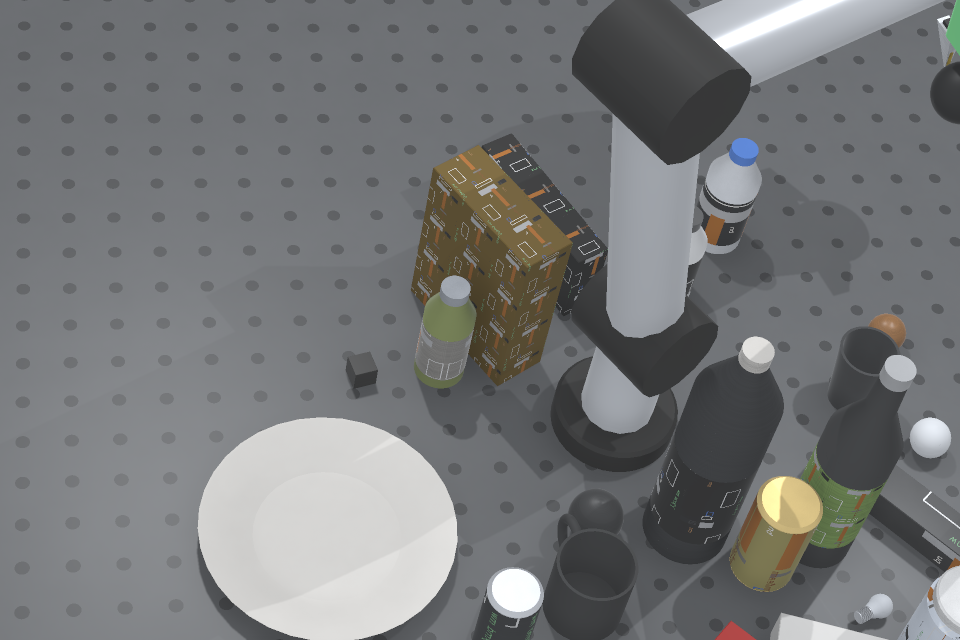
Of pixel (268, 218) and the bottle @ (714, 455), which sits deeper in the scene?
Pixel (268, 218)
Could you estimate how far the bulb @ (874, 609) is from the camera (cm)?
Approximately 208 centimeters
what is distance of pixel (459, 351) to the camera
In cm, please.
Approximately 215 centimeters
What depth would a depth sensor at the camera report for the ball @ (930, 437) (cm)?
Approximately 219 centimeters
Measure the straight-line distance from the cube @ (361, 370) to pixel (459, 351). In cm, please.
Approximately 11 centimeters
